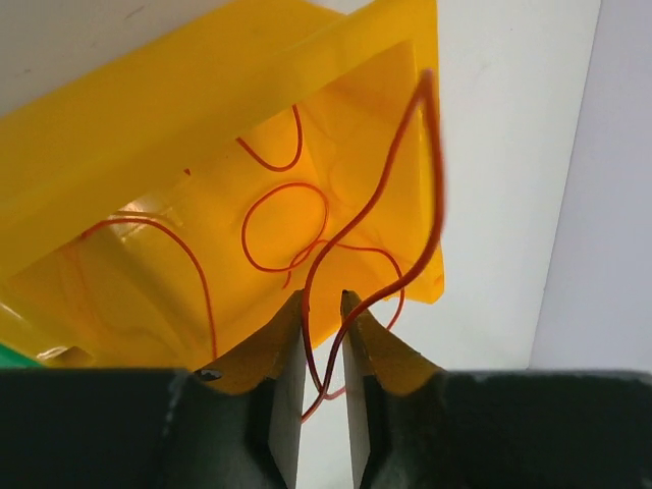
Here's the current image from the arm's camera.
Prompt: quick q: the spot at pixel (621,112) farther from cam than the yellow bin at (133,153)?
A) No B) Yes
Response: B) Yes

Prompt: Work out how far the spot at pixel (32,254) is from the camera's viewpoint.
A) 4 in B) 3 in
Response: B) 3 in

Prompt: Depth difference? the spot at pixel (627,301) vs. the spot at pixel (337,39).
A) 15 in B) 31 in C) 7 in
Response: A) 15 in

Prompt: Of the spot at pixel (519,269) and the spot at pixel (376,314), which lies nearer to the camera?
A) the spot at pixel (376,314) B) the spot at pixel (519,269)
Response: A) the spot at pixel (376,314)

